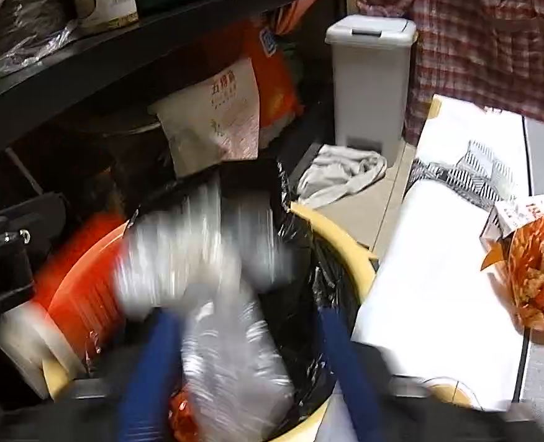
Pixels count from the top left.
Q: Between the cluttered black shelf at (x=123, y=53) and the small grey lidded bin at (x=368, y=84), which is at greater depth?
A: small grey lidded bin
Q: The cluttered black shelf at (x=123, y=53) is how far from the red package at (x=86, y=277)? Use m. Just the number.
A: 0.212
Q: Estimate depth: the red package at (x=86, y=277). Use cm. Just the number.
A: 32.7
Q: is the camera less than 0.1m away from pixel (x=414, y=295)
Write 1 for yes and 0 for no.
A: 0
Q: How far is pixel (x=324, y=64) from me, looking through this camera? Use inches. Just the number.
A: 39.8
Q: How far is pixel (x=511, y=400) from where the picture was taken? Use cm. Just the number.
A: 17.8
